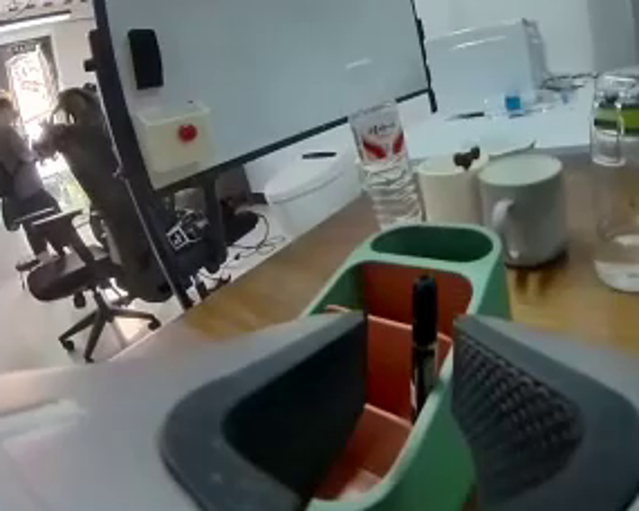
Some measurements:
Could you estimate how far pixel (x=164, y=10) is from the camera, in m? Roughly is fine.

0.57 meters

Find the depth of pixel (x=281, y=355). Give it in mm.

86 millimeters

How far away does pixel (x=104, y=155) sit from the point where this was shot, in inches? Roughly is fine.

47 inches

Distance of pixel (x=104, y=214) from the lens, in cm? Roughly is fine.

128 centimeters

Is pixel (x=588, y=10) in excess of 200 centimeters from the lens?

no

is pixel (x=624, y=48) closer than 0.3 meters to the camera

no

